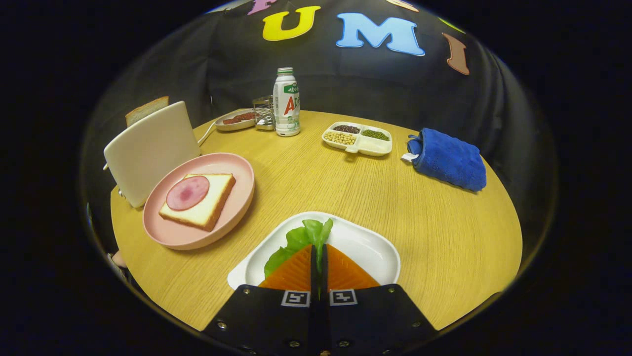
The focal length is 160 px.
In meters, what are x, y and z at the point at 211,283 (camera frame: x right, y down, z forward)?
(-0.128, 0.133, 0.121)

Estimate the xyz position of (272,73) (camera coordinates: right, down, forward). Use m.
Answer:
(-0.226, -0.598, 0.566)

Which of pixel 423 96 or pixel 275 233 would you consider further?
pixel 423 96

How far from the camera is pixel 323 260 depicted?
113mm

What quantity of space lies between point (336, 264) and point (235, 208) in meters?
0.17

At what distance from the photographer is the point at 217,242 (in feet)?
0.55

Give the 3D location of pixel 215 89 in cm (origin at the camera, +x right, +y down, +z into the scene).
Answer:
(-66.5, -69.0, 67.9)

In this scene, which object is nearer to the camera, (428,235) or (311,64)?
(428,235)

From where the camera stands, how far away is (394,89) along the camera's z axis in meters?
0.48

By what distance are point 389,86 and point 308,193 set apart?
0.59 m

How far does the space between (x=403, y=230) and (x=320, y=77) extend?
0.69 meters

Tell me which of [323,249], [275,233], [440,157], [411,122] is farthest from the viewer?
[411,122]

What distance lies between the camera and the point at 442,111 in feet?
1.50

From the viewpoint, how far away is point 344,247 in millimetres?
175

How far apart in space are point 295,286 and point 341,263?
43 millimetres

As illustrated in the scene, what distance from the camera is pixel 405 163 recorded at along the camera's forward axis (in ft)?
1.07

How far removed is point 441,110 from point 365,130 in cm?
41.4

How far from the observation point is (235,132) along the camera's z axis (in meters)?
0.44

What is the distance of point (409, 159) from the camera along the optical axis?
32.1 centimetres

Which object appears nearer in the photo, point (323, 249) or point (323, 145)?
point (323, 249)

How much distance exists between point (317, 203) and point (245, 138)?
32.7 cm

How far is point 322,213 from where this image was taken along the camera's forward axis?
20.7cm

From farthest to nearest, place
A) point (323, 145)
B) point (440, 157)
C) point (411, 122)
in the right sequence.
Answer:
point (411, 122), point (323, 145), point (440, 157)
